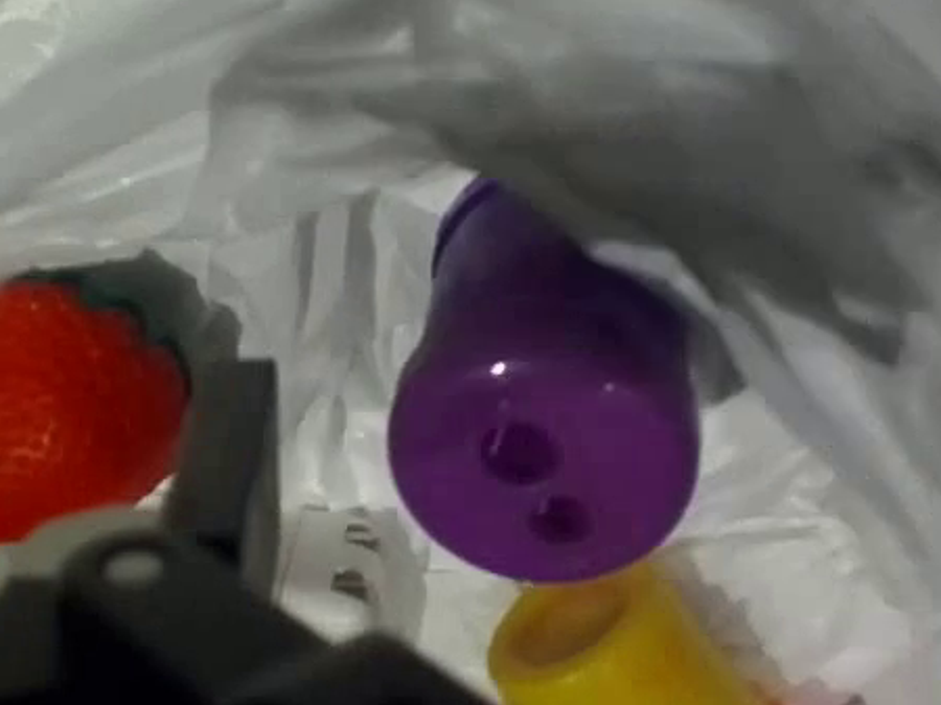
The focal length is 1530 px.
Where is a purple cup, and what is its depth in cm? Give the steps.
Position in the image: (540, 411)
Endpoints: (507, 577), (593, 259)
Size in the image = √((593 - 507)² + (577 - 259)²) = 329 px
Real size ≈ 4.9 cm
Depth = focal length × real size / size in the image = 1530 × 4.9 / 329 = 22.8 cm
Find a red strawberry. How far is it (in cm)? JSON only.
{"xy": [57, 390], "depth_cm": 25.6}
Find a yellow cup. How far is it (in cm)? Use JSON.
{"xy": [615, 678], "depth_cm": 27.1}
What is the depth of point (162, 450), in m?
0.269
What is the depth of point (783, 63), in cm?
20.1
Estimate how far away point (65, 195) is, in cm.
23.2
